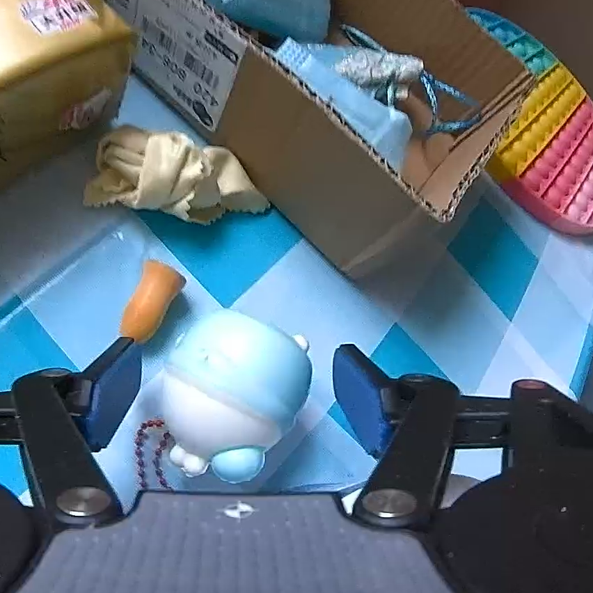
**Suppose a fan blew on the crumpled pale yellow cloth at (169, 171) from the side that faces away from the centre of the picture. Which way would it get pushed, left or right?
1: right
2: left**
1

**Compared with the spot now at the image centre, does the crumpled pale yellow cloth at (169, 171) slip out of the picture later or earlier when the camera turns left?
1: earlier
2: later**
2

